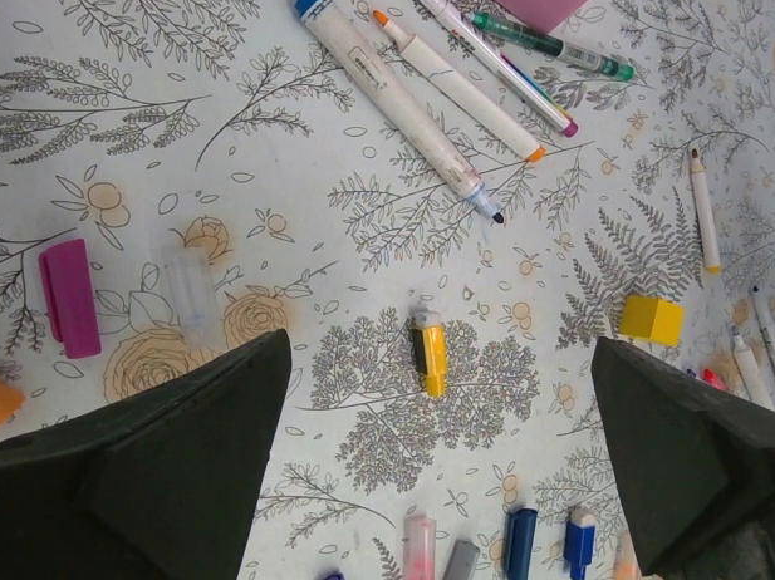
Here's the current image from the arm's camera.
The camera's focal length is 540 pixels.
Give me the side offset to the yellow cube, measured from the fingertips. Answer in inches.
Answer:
right by 5
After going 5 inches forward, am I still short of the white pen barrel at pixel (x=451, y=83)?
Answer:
yep
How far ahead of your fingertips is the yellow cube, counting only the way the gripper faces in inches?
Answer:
4
